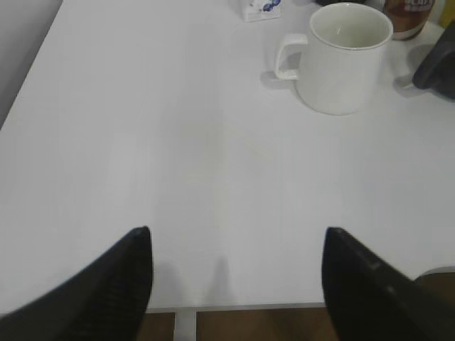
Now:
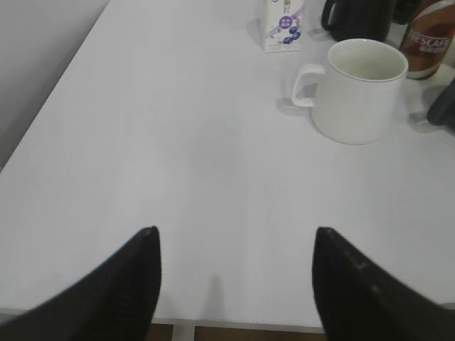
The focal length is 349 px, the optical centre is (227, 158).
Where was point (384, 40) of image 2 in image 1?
[367, 1]
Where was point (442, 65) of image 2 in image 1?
[427, 22]
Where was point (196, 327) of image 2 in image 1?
[198, 313]
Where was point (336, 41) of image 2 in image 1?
[318, 5]
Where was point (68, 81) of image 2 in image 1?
[41, 69]
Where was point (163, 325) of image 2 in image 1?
[160, 314]
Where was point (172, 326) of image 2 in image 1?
[173, 314]
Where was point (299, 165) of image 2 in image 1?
[287, 141]
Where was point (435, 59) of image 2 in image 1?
[420, 17]
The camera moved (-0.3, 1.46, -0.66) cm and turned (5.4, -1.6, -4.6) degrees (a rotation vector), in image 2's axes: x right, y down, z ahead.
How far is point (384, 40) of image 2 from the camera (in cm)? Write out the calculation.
Same point in image 1: (367, 1)
Lens distortion: small
Without the rotation = (367, 1) rotated by (-5.4, 1.6, 4.6) degrees = (384, 49)
Disparity in y = 49 - 40 = 9 px, too small to triangulate
Depth by eye ≈ 54.1 cm
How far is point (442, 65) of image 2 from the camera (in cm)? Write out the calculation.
Same point in image 1: (427, 22)
Lens distortion: small
Without the rotation = (427, 22) rotated by (-5.4, 1.6, 4.6) degrees = (443, 73)
Disparity in y = 73 - 65 = 8 px, too small to triangulate
Depth by eye ≈ 50.4 cm
